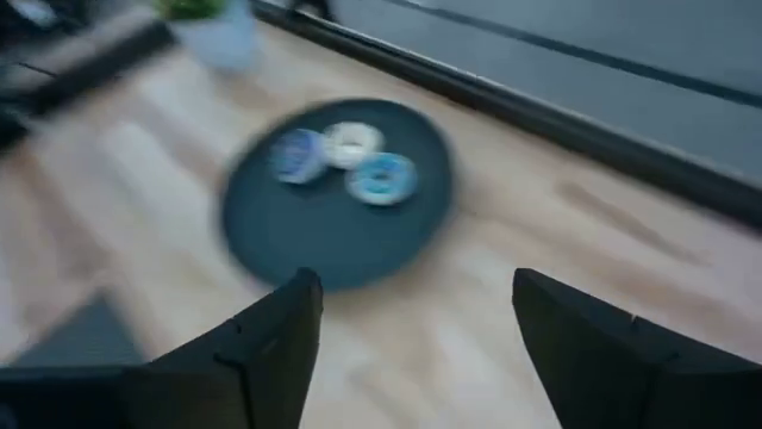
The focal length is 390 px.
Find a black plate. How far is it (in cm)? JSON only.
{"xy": [294, 225], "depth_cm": 31.3}
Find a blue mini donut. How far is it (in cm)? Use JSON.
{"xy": [382, 179], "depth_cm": 30.3}
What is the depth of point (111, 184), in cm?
39.3
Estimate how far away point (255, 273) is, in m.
0.272
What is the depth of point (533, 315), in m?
0.094
